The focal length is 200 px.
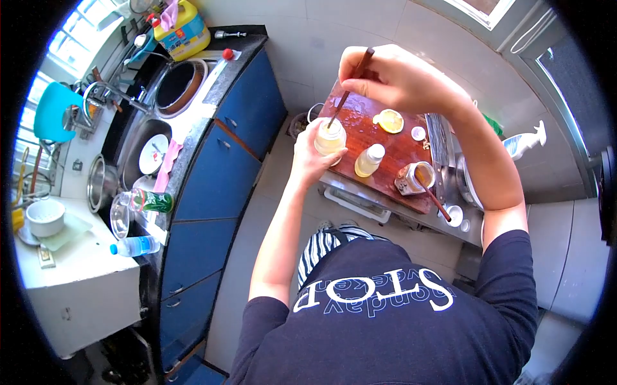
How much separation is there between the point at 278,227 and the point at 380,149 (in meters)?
0.248

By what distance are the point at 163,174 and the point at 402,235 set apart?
141.3 centimetres

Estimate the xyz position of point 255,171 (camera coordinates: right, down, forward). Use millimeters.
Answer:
(-364, -150, 1192)

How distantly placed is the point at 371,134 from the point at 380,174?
4.57 inches

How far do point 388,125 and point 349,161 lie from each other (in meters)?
0.157

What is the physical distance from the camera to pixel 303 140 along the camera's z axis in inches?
14.63

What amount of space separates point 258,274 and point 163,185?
516 mm

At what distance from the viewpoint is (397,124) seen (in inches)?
19.98

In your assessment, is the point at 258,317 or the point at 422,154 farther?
the point at 422,154

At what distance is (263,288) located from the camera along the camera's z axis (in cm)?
31.4

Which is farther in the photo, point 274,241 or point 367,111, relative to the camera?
point 367,111

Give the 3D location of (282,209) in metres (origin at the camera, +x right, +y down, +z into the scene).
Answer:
(-0.059, 0.025, 0.368)

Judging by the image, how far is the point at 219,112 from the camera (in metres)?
0.646

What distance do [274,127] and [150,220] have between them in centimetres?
91.5

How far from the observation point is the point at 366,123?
1.709 feet

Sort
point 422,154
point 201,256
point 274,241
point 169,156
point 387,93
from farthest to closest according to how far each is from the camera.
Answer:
point 201,256
point 169,156
point 422,154
point 274,241
point 387,93

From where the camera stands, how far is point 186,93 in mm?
555

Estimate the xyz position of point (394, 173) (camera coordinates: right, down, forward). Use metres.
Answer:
(0.219, -0.060, 0.508)

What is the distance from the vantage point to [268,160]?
1310 millimetres

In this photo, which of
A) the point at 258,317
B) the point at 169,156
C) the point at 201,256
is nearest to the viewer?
the point at 258,317

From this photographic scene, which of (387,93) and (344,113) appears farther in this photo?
(344,113)

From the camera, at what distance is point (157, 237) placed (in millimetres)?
538

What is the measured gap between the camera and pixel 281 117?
123.4 centimetres
